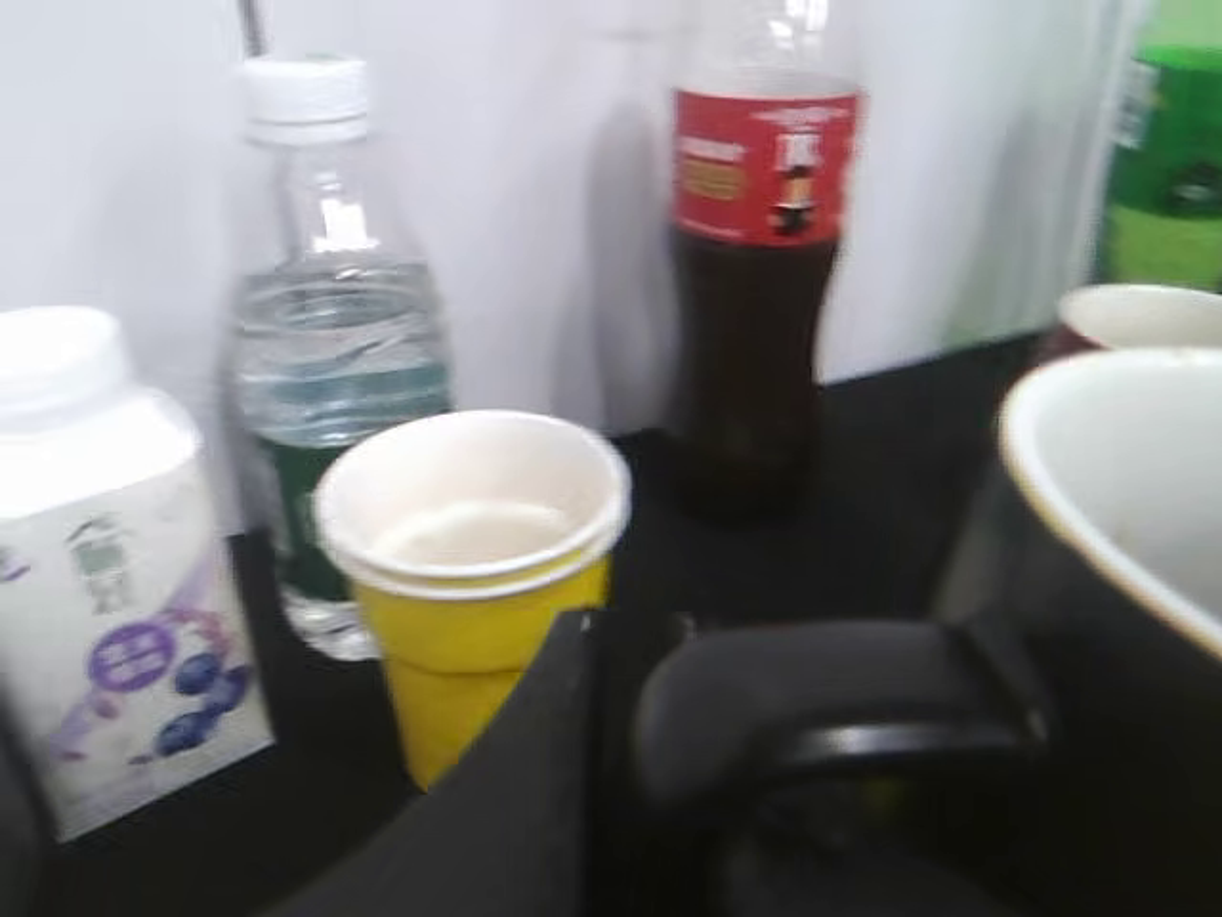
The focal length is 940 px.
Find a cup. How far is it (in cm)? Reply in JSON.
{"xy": [472, 524], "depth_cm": 25.8}
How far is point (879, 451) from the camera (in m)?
0.408
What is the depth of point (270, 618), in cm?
30.9
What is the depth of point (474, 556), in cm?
25.3
